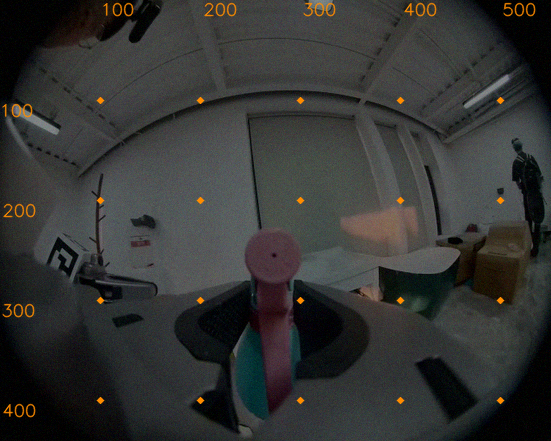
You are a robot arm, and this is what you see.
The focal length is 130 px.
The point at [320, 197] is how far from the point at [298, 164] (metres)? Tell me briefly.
Straight line: 0.46 m.

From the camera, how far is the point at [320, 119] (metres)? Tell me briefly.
It's about 1.55 m away.

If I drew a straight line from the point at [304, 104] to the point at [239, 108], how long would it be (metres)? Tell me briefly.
I'd say 0.85 m.

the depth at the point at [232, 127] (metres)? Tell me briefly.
It's 1.26 m away.

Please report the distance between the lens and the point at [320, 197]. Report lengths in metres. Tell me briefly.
About 1.37 m.

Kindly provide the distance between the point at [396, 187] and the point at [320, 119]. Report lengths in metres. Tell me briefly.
I get 1.40 m.

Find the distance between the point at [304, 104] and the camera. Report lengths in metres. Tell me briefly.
It's roughly 1.40 m from the lens.

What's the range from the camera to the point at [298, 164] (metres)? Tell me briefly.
Around 1.41 m.

